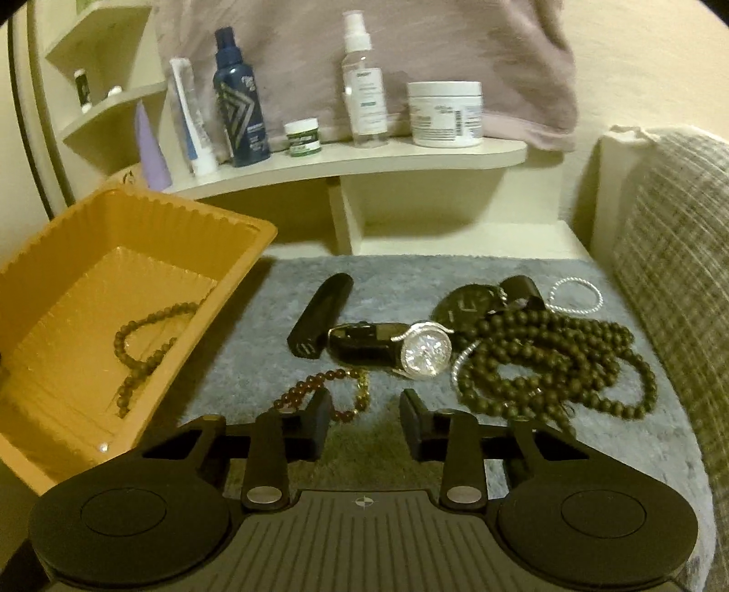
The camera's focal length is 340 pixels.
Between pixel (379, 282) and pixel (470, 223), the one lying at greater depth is pixel (470, 223).
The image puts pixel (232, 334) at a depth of 10 in.
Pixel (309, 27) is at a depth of 9 in.
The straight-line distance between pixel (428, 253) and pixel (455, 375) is 6 in.
